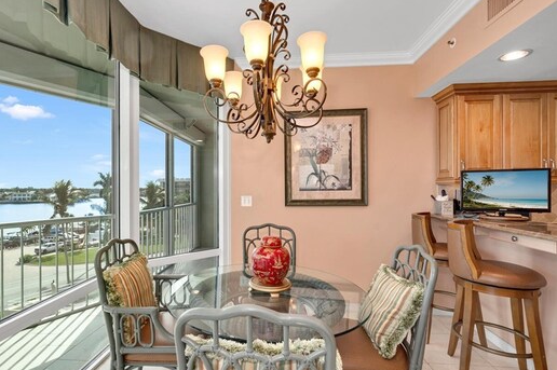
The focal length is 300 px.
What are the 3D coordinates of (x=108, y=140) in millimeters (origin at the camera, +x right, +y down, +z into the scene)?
(-1427, -367, 2375)

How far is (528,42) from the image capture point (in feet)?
6.94

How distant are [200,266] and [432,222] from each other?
7.95ft

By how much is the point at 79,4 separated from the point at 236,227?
2271 mm

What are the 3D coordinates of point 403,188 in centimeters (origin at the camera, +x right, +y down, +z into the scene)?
(129, 4, 320)

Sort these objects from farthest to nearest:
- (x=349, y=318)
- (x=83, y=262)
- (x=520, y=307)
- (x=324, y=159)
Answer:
(x=324, y=159), (x=83, y=262), (x=520, y=307), (x=349, y=318)

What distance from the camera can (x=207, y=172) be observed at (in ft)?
10.6

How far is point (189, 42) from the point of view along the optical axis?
9.25 feet

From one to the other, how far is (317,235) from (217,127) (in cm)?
161

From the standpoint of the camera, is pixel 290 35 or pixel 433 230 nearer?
pixel 290 35

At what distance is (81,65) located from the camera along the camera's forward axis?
7.09ft

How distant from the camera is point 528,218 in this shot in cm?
272

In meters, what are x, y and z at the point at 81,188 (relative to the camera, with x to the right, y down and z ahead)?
(-1.51, 0.03, 2.15)

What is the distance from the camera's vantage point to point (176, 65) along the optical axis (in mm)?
2750

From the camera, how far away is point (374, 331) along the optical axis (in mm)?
1495

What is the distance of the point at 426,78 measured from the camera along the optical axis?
9.73 feet

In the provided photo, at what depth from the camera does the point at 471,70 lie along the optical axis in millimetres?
2583

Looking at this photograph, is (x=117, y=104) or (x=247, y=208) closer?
(x=117, y=104)

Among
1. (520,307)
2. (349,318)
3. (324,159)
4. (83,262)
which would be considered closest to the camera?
(349,318)

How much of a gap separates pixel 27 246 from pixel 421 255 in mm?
2640

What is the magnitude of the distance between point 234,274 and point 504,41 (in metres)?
2.43

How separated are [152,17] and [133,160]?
118 centimetres

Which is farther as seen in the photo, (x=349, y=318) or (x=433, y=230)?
(x=433, y=230)
